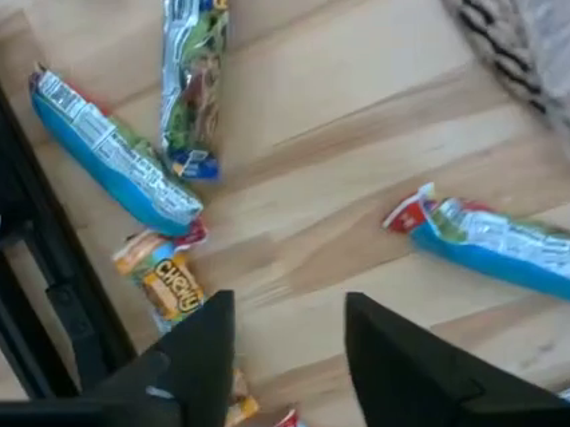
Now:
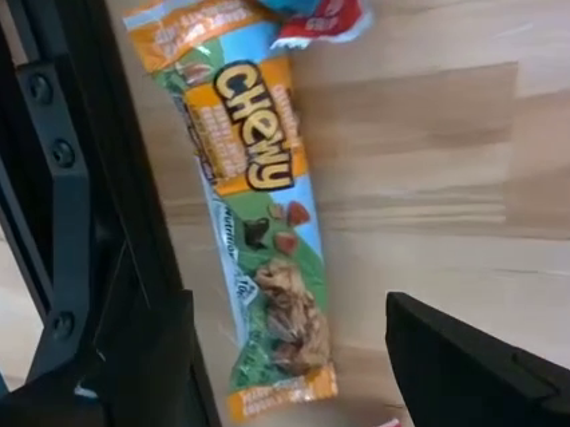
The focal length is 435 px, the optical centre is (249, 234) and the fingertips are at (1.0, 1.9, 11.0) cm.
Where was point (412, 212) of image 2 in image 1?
[255, 300]
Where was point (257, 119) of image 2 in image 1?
[177, 281]
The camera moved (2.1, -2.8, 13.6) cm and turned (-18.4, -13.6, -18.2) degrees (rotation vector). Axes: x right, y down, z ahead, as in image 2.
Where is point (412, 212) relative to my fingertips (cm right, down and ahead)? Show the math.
Match in image 1: (255, 300)
Lens distortion: small
Corrected for the turn = (255, 300) rotated by (18.4, 13.6, 18.2) degrees = (361, 176)
Parallax in x = 361 - 412 = -51 px
Pixels from centre = 361 - 249 = 112 px
Depth = (focal length · move right - pixels from centre · move ahead) / parallax = (435 · 2.1 - 112 · 13.6) / (-51) = (913.5 - 1523.2) / (-51) = -609.7 / (-51) = 12.0 cm
Right of the camera = (x - centre x) · depth / focal length = (412 - 249) · 12.0 / 435 = 4.5 cm
Down from the camera = (y - centre y) · depth / focal length = (212 - 234) · 12.0 / 435 = -0.6 cm
From the fingertips = (right, down, depth) - fingertips = (4.5, -0.6, 12.0) - (1.0, 1.9, 11.0) = (3.5, -2.5, 1.0) cm
If I closed now, would that point be between the fingertips? no
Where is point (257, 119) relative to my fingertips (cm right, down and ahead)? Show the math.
Match in image 1: (177, 281)
Lens distortion: small
Corrected for the turn = (177, 281) rotated by (18.4, 13.6, 18.2) degrees = (291, 133)
Parallax in x = 291 - 257 = 34 px
Pixels from centre = 291 - 249 = 42 px
Depth = (focal length · move right - pixels from centre · move ahead) / parallax = (435 · 2.1 - 42 · 13.6) / 34 = (913.5 - 571.2) / 34 = 342.3 / 34 = 10.1 cm
Right of the camera = (x - centre x) · depth / focal length = (257 - 249) · 10.1 / 435 = 0.2 cm
Down from the camera = (y - centre y) · depth / focal length = (119 - 234) · 10.1 / 435 = -2.7 cm
From the fingertips = (right, down, depth) - fingertips = (0.2, -2.7, 10.1) - (1.0, 1.9, 11.0) = (-0.8, -4.6, -0.9) cm
If I closed now, would that point be between the fingertips? no
